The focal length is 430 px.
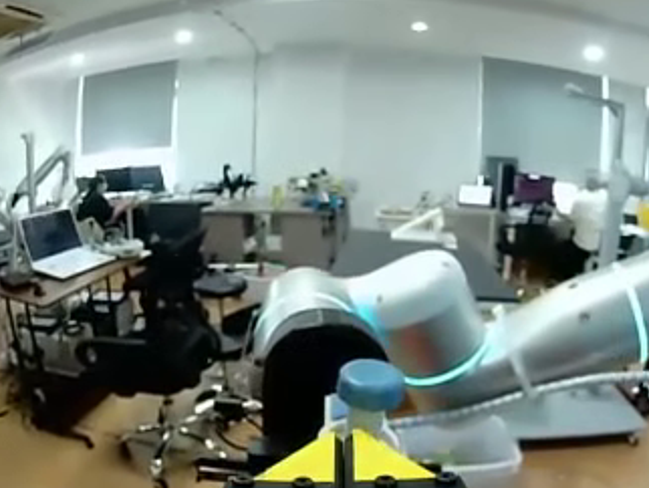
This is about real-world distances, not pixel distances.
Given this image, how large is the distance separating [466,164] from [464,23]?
177.0cm

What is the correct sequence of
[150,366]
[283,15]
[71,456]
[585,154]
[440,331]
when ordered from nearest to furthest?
[440,331] → [150,366] → [71,456] → [283,15] → [585,154]

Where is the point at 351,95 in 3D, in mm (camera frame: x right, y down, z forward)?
(298, -1690, 4662)

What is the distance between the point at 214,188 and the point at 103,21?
206.5 centimetres

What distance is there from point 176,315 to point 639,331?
1492 mm

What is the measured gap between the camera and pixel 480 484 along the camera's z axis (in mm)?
1183

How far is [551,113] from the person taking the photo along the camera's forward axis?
450.7 centimetres

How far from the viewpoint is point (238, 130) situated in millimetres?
4971

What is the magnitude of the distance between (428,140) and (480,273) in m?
3.276

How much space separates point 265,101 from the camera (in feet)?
15.756

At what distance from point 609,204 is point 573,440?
113.3 cm

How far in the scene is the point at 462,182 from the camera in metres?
4.725

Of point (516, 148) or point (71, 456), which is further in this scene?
point (516, 148)

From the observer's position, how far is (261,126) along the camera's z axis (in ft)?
15.604

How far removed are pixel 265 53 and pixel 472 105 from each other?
250.6cm

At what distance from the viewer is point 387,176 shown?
4.776 meters

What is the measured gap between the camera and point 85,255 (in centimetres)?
185.1

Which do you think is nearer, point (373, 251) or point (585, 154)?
point (373, 251)

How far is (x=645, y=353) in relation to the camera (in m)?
0.293

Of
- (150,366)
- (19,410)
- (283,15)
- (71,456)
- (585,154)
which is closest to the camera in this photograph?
(150,366)

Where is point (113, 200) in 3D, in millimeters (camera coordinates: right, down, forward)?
(-2590, -569, 4810)

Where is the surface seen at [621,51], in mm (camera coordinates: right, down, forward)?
(2822, -1938, 3094)
